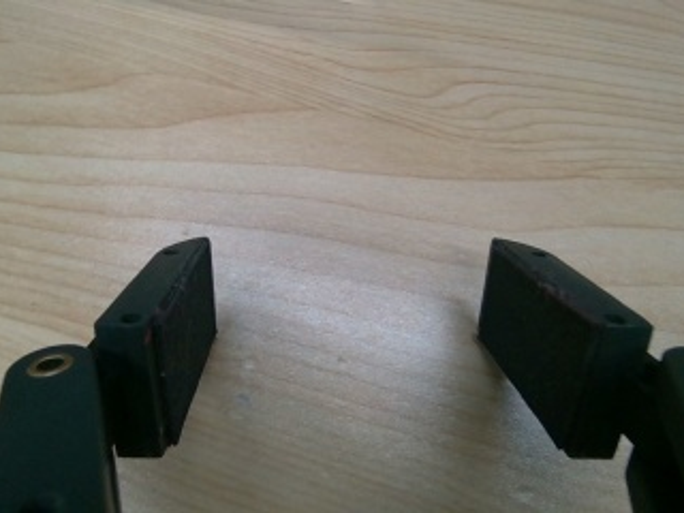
Query: Estimate the true distance between pixel (159, 296) and pixel (116, 174). Report lengths in centimetres. A rough figure will do.
Result: They're about 7 cm apart.
Query: Estimate the true distance between pixel (332, 69) and pixel (509, 441). Report lengths in centimetres. A rough figure will do.
Result: They're about 11 cm apart.
Query: Estimate the true distance between pixel (618, 293) and pixel (605, 362). Report lengths in centimetres. A rough figure will do.
Result: They're about 6 cm apart.
Query: I need to know which of pixel (116, 174) and pixel (605, 362) is farther from the camera.
Result: Pixel (116, 174) is the farther one.
Query: What's the camera's distance to pixel (413, 415)? Report lengths in centimetres. A rough figure will do.
Result: Maybe 10 cm.
